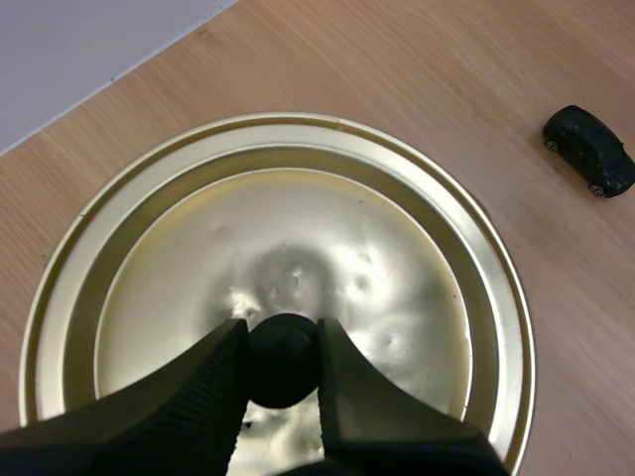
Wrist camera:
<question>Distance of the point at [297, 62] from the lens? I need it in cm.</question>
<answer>27.9 cm</answer>
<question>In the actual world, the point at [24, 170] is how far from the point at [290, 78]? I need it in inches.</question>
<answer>7.4 in</answer>
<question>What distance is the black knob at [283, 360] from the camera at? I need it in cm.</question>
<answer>11.0 cm</answer>
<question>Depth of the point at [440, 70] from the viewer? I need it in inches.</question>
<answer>11.1 in</answer>
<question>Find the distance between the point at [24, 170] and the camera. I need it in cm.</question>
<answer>25.3 cm</answer>
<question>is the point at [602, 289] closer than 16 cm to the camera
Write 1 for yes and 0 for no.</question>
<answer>0</answer>
